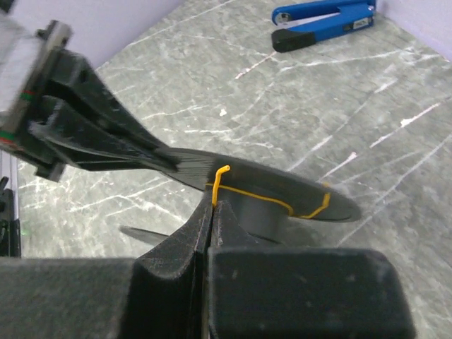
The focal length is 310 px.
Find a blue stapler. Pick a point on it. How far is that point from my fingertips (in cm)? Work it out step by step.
Where the fingertips would meet: pixel (216, 206), depth: about 14.9 cm
Blue stapler: pixel (316, 21), depth: about 44.9 cm
Forward = object depth - fingertip depth = 44.9 - 14.9 = 30.0 cm
Right of the fingertips: about 13.4 cm
Down from the fingertips: about -23.5 cm
Distance = sqrt(forward^2 + right^2 + down^2) = sqrt(30.0^2 + 13.4^2 + (-23.5)^2) = 40.4 cm
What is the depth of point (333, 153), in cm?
38.4
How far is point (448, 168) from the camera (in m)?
0.326
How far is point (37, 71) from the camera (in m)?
0.167
